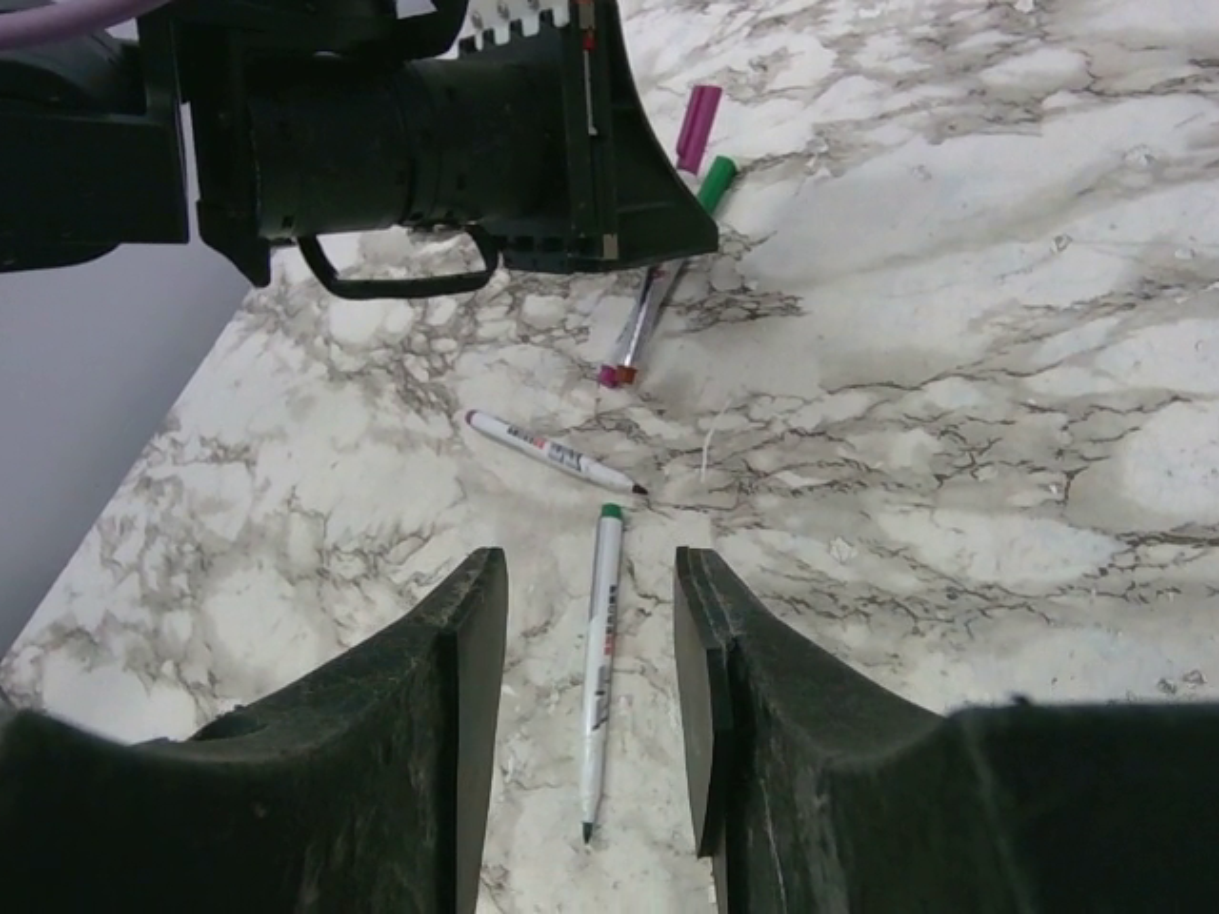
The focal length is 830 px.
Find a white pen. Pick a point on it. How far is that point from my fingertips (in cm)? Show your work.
Where the fingertips would meet: at (592, 565), depth ~ 14.9 cm
White pen: at (610, 524), depth ~ 35.3 cm
Ahead = object depth - fingertip depth = 35.3 - 14.9 = 20.4 cm
Right of the fingertips ~ -0.2 cm
Down from the fingertips ~ 0.8 cm
Straight-line distance = sqrt(ahead**2 + right**2 + down**2) = sqrt(20.4**2 + (-0.2)**2 + 0.8**2) = 20.4 cm
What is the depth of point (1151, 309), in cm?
28.1
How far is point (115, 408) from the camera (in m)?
0.69
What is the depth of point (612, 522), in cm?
35.3
